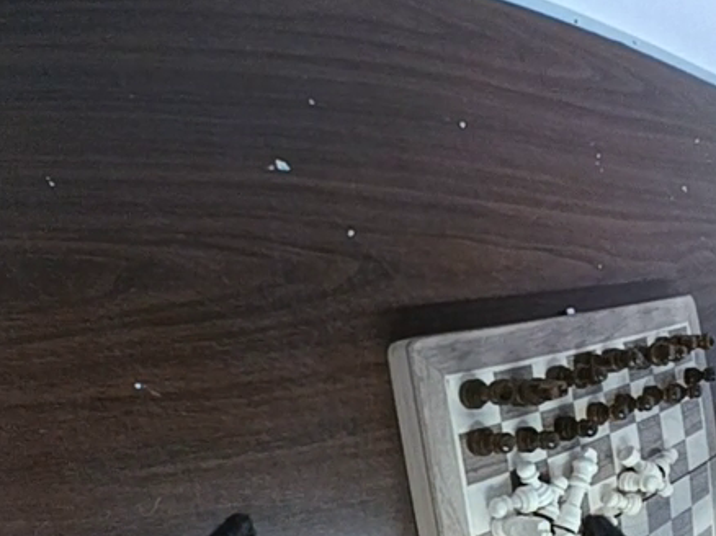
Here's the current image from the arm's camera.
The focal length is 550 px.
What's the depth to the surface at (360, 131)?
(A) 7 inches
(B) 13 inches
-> B
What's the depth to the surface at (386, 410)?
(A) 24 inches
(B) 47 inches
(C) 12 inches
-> C
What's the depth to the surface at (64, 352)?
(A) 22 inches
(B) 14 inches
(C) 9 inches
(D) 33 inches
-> C
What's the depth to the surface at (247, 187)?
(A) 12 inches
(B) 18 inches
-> A
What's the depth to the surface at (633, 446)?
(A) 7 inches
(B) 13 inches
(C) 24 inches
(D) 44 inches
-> B
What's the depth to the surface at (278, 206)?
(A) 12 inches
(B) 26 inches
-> A
